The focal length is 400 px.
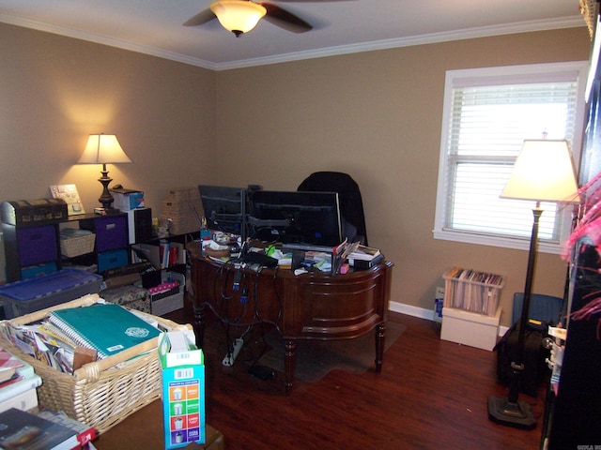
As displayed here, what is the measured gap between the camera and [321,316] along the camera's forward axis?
2.37m

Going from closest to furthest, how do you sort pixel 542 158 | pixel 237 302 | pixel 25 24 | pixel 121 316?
pixel 121 316 → pixel 542 158 → pixel 237 302 → pixel 25 24

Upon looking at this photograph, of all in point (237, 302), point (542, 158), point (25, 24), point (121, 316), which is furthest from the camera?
point (25, 24)

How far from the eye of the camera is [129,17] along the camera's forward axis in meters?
2.98

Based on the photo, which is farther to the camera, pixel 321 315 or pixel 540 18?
pixel 540 18

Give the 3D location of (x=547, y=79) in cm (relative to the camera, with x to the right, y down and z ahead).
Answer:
(182, -108, 298)

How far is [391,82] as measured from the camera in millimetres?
3602

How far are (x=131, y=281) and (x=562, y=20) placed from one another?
3.90 m

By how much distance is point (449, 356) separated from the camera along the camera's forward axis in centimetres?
305

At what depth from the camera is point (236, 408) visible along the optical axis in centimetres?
238

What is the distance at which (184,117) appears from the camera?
4.42 metres

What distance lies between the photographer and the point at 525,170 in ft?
6.95

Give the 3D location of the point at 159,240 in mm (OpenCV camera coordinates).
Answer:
(-1353, 148, 3875)

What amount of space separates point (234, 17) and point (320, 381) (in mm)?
2233

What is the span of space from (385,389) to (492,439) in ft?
2.13

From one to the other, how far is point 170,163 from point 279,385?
107 inches

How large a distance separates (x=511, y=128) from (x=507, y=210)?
64 centimetres

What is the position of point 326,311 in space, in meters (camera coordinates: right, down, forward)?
(0.15, 0.51, 2.36)

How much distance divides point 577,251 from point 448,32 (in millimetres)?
3064

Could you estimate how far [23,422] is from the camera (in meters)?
0.79

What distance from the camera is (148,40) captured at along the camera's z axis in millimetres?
3658

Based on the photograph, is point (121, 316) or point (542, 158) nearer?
point (121, 316)

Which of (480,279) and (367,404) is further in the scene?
(480,279)
